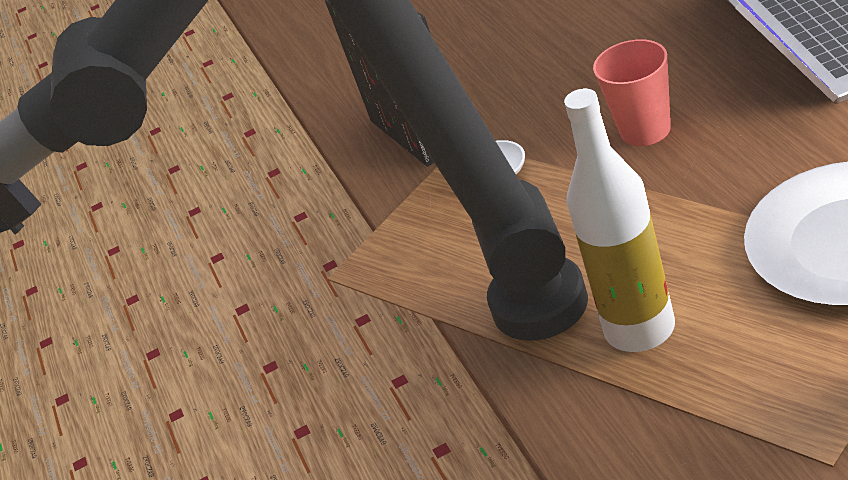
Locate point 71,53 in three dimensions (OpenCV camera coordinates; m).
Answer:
(-0.305, -0.161, 1.188)

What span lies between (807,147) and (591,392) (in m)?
0.423

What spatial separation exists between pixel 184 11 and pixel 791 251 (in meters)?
0.693

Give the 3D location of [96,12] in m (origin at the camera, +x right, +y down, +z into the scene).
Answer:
(-1.013, -0.703, 4.248)

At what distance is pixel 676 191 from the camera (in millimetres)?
1597

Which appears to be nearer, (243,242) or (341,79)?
(341,79)

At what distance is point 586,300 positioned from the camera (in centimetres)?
148.8

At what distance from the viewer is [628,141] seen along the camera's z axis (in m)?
1.683

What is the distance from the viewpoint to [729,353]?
54.54 inches

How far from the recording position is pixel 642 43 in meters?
1.659

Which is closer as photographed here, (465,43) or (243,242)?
(465,43)

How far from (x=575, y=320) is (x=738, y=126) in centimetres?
36.0

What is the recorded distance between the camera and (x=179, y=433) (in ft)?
8.978

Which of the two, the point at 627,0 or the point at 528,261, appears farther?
the point at 627,0

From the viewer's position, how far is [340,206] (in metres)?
3.148

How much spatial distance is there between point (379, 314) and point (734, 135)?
1.308 m

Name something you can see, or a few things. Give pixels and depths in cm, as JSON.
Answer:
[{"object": "bottle", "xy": [615, 235], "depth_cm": 131.9}]

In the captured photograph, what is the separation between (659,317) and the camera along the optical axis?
4.598ft
